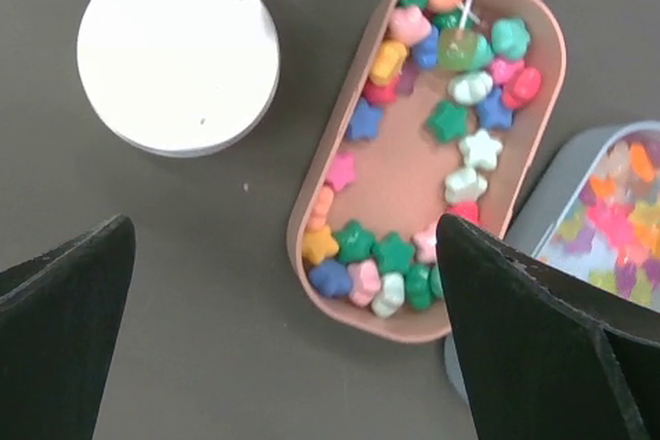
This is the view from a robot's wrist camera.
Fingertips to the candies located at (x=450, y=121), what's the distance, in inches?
6.9 in in a straight line.
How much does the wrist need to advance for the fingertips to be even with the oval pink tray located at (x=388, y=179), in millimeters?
107 mm in the pointing direction.
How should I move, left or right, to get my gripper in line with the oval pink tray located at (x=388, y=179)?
Right, that's it.
